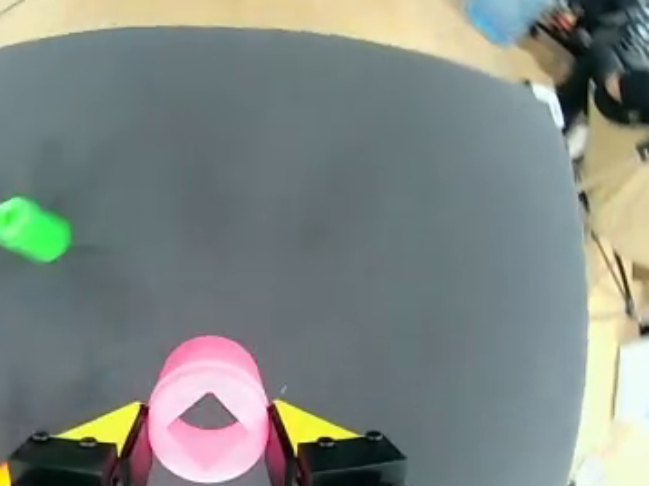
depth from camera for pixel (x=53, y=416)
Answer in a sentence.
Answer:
The estimated depth of pixel (x=53, y=416) from the camera is 0.176 metres.
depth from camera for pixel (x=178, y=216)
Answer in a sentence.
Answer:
The estimated depth of pixel (x=178, y=216) from the camera is 0.224 metres.
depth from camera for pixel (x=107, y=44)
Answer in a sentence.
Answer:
The estimated depth of pixel (x=107, y=44) from the camera is 0.236 metres.
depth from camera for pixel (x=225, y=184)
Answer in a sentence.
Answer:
The estimated depth of pixel (x=225, y=184) from the camera is 0.236 metres.
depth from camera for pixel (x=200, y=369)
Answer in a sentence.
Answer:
The estimated depth of pixel (x=200, y=369) from the camera is 0.098 metres.
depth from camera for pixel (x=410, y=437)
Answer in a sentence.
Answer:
The estimated depth of pixel (x=410, y=437) from the camera is 0.233 metres.
